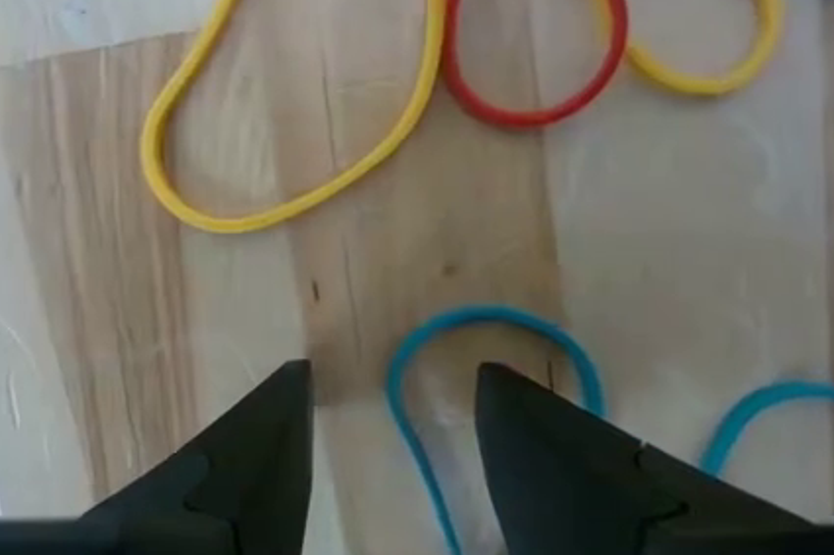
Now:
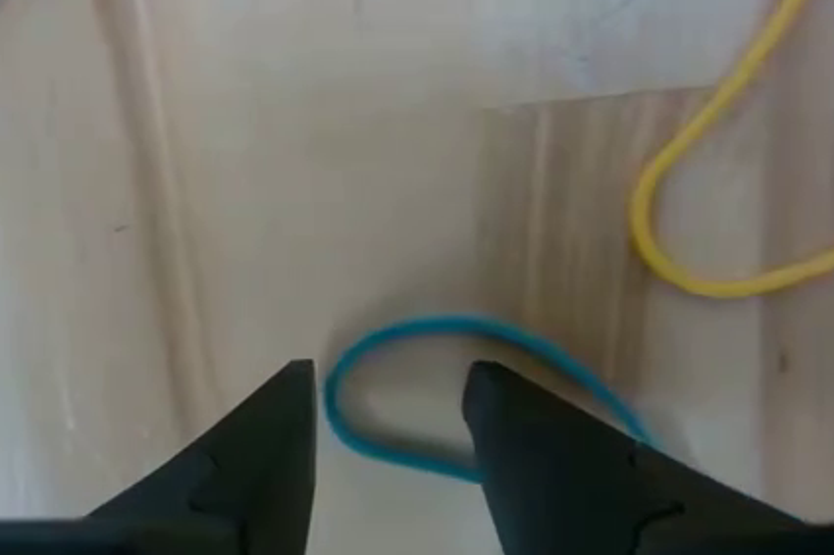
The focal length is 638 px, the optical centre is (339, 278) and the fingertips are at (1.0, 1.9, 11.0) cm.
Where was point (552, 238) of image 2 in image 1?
[86, 193]
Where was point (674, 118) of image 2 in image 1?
[173, 62]
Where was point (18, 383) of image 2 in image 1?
out of view
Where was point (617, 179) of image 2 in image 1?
[132, 127]
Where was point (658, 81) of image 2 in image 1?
[153, 28]
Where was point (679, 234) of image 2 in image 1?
[194, 173]
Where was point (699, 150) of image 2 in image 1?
[197, 89]
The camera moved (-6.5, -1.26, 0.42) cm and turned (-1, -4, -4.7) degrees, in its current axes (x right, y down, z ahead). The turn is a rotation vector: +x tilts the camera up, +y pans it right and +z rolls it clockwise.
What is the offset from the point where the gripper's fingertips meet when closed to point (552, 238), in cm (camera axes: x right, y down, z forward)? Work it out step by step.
Match in image 1: (86, 193)
Lens distortion: small
With the camera's turn undone = (86, 193) rotated by (1, 4, 4.7) degrees = (144, 166)
Shift in x = 144 - 552 = -408 px
Pixels from centre = 144 - 339 = -195 px
Depth = (focal length · move right - pixels from centre · move ahead) / shift = (638 · (-6.5) - (-195) · 0.42) / (-408) = (-4147 - (-81.9)) / (-408) = -4065.1 / (-408) = 10.0 cm
Right of the camera = (x - centre x) · depth / focal length = (552 - 339) · 10.0 / 638 = 3.3 cm
Down from the camera = (y - centre y) · depth / focal length = (238 - 278) · 10.0 / 638 = -0.6 cm
From the fingertips = (right, down, depth) - fingertips = (3.3, -0.6, 10.0) - (1.0, 1.9, 11.0) = (2.3, -2.5, -1.0) cm
Would closing now pinch that exact spot? no
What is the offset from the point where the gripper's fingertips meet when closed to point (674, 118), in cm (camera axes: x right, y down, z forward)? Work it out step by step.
Match in image 1: (173, 62)
Lens distortion: small
With the camera's turn undone = (173, 62) rotated by (1, 4, 4.7) degrees = (237, 42)
Shift in x = 237 - 674 = -437 px
Pixels from centre = 237 - 339 = -102 px
Depth = (focal length · move right - pixels from centre · move ahead) / shift = (638 · (-6.5) - (-102) · 0.42) / (-437) = (-4147 - (-42.84)) / (-437) = -4104.16 / (-437) = 9.4 cm
Right of the camera = (x - centre x) · depth / focal length = (674 - 339) · 9.4 / 638 = 4.9 cm
Down from the camera = (y - centre y) · depth / focal length = (118 - 278) · 9.4 / 638 = -2.4 cm
From the fingertips = (right, down, depth) - fingertips = (4.9, -2.4, 9.4) - (1.0, 1.9, 11.0) = (3.9, -4.3, -1.6) cm
Would closing now pinch that exact spot? no
